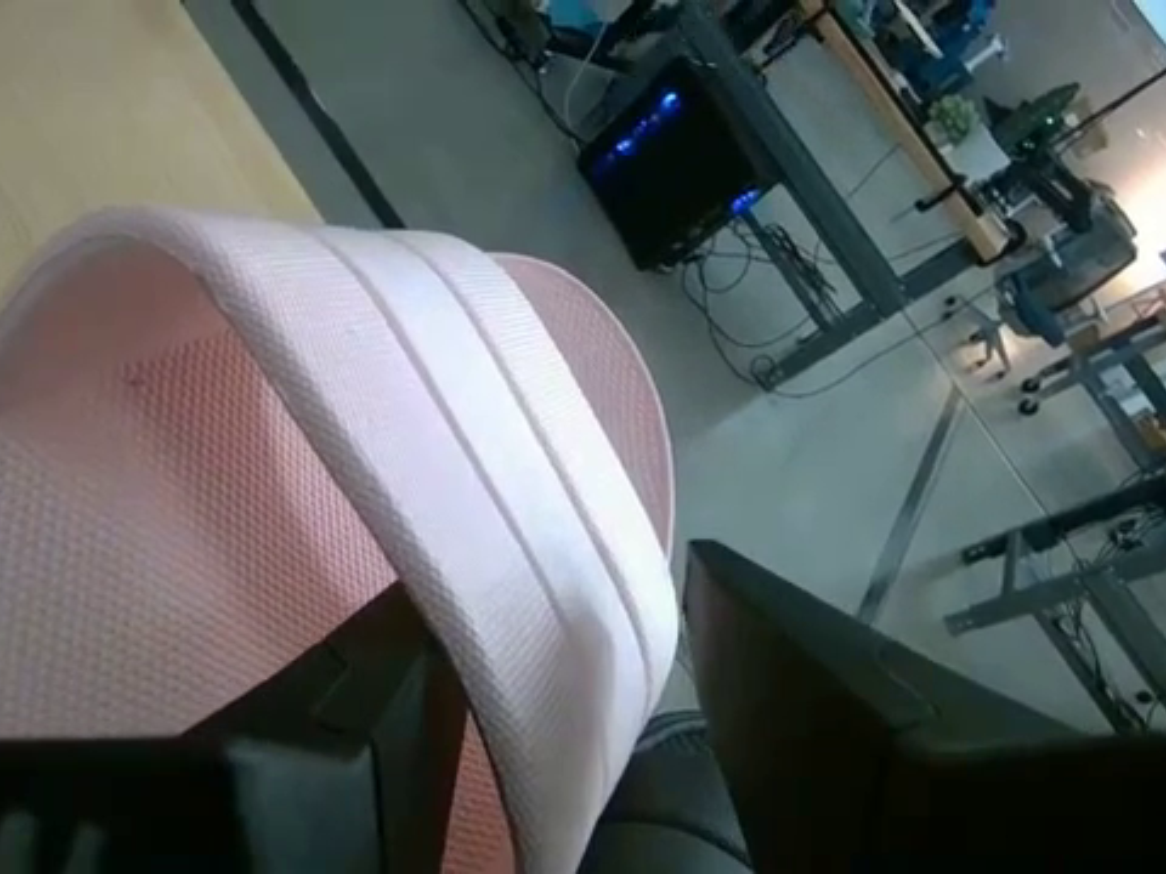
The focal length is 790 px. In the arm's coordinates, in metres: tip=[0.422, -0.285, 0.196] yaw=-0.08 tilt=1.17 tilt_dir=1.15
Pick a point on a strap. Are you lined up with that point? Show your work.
Strap: pixel (501, 520)
Spot straight below the gripper: (592, 572)
Offset right in the image ≈ -0.022 m
Offset up in the image ≈ -0.004 m
Image right, in the arm's axes = (cos(yaw), sin(yaw)) = (cos(-0.08), sin(-0.08)) = (0.997, -0.080)
Image up, in the arm's axes = (-sin(yaw), cos(yaw)) = (0.080, 0.997)
Move = offset right × image right + offset up × image up = -0.022 × (0.997, -0.080) + (-0.004) × (0.080, 0.997) = (-0.022, -0.002) m
Goal = tip + move = (0.422, -0.285) + (-0.022, -0.002) = (0.400, -0.287) m
Length of the move = √((-0.022)² + (-0.002)²) = 0.022 m
Lined up (within 0.02 m)? 0.022 ≥ 0.02, so no
